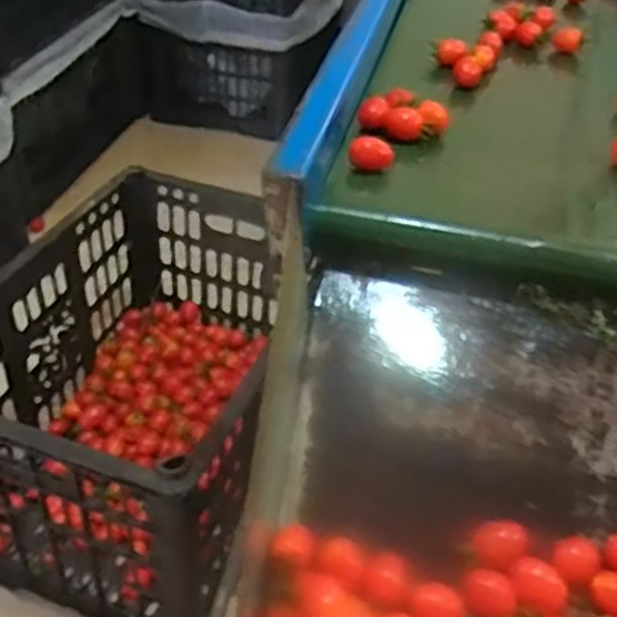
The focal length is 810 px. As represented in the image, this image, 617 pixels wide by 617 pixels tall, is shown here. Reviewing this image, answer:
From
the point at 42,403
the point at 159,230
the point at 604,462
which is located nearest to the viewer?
the point at 604,462

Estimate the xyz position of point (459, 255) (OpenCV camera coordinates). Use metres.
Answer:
(0.106, -0.037, 0.569)

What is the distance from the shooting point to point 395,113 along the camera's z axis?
65.5 centimetres

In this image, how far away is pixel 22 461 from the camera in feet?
2.446

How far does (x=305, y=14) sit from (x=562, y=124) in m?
1.074

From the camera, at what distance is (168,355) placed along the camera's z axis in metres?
1.110

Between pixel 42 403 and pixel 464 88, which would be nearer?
pixel 464 88

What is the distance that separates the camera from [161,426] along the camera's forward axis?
1027 mm

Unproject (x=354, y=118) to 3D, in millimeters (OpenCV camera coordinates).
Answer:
(38, -159, 672)

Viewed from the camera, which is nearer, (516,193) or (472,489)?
(472,489)

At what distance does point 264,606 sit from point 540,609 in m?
0.157

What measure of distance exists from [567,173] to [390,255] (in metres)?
0.182

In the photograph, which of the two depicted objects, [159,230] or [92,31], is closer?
[159,230]

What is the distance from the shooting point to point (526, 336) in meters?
0.554

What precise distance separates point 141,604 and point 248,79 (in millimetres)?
1206

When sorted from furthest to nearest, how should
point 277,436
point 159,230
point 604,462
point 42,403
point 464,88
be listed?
1. point 159,230
2. point 42,403
3. point 464,88
4. point 604,462
5. point 277,436

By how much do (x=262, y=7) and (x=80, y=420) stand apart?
0.975 m

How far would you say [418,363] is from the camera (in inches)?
21.90

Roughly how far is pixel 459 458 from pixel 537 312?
0.118 meters

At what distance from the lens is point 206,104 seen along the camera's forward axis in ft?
5.922

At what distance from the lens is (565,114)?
2.432 feet

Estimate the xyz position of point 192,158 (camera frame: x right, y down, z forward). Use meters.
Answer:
(-0.259, -0.336, 1.788)

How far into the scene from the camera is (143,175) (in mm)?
1068
